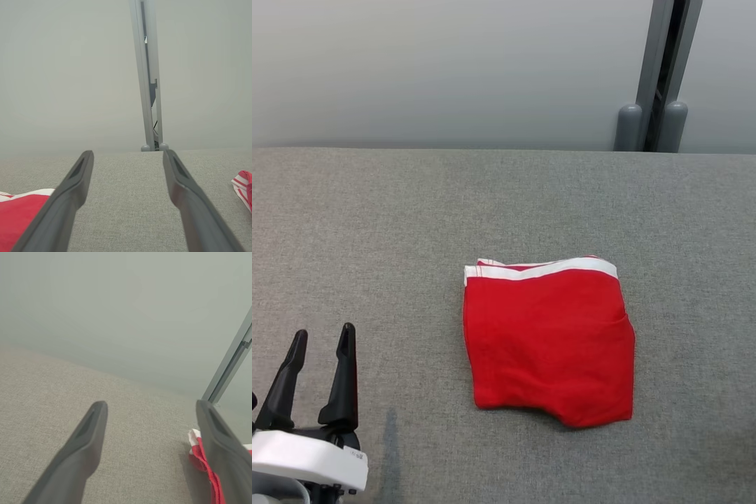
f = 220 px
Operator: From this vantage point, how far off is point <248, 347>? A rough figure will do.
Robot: 70 cm.
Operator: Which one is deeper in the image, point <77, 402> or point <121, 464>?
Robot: Point <77, 402>.
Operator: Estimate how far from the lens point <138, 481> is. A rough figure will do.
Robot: 23 cm.
